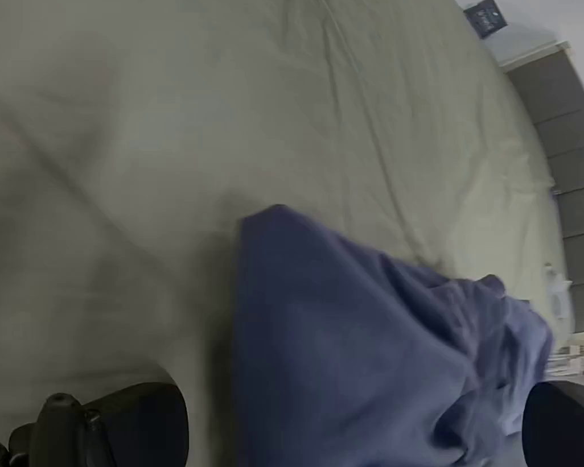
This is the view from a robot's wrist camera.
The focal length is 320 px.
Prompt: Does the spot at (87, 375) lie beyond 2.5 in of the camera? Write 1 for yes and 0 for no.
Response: 1

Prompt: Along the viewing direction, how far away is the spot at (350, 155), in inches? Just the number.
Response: 8.0

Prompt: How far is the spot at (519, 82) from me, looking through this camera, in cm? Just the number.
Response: 98.9

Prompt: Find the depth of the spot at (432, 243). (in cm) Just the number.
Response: 25.6

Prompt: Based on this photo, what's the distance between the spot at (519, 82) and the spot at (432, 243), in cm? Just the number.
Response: 124.5

